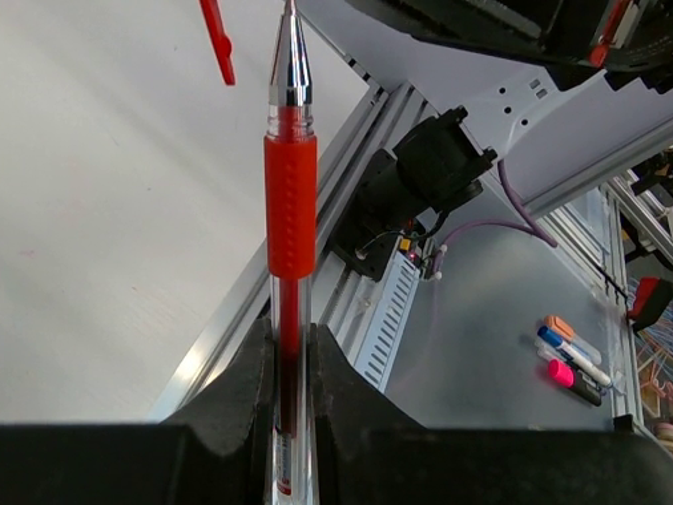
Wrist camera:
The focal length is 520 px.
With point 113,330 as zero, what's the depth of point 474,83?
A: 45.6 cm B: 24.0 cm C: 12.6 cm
A: 45.6 cm
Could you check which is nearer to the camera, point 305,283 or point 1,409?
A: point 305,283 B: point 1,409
A: point 305,283
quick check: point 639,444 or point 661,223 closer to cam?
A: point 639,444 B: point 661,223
A: point 639,444
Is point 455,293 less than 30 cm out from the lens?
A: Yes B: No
B: No
